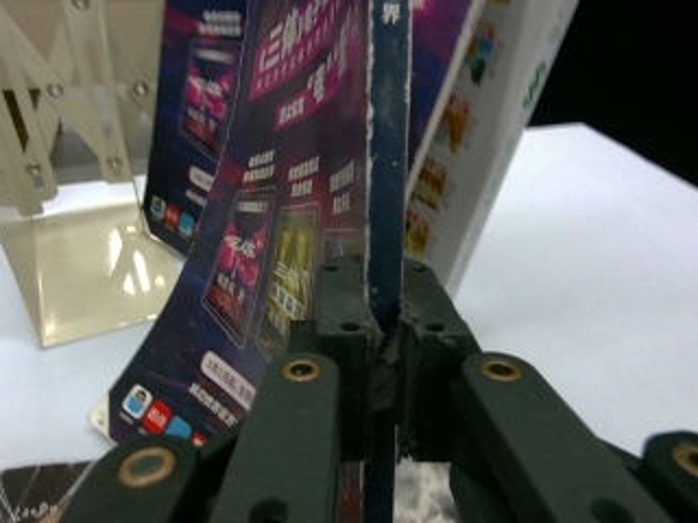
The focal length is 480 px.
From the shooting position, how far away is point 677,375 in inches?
11.77

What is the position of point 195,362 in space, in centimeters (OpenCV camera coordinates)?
(-7.0, 4.6, 21.2)

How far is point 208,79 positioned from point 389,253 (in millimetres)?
238

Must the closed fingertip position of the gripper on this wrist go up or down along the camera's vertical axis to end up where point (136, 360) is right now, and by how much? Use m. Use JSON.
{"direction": "down", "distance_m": 0.043}

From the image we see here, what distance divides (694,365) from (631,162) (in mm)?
310

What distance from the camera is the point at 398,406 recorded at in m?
0.08

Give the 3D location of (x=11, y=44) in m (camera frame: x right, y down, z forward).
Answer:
(-0.205, -0.132, 0.278)

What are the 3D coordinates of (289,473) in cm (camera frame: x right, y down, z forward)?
(-0.6, 2.3, 5.1)

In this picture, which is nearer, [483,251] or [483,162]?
[483,162]

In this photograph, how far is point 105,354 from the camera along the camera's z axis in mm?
261

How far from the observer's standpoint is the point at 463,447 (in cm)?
7.6

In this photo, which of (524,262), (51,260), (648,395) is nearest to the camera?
(648,395)

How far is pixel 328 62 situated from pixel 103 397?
0.678 ft

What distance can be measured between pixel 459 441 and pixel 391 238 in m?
0.04

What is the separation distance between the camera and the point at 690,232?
0.44 m

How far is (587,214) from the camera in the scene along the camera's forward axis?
43.9cm

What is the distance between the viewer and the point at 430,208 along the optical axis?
0.28 meters

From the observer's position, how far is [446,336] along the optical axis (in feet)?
0.25

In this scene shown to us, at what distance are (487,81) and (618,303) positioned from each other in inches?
8.22

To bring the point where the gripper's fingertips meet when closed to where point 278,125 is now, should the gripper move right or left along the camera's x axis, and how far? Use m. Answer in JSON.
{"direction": "left", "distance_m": 0.031}

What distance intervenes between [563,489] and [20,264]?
31.1cm

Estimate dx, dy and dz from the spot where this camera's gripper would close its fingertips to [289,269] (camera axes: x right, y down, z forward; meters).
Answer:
(-0.026, -0.005, 0.046)

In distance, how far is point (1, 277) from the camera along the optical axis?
297 mm

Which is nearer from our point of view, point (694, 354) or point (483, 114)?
point (483, 114)

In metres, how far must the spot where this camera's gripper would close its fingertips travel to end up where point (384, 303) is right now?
0.03

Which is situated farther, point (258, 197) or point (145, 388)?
point (145, 388)

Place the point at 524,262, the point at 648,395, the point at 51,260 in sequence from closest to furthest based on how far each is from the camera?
the point at 648,395 < the point at 51,260 < the point at 524,262
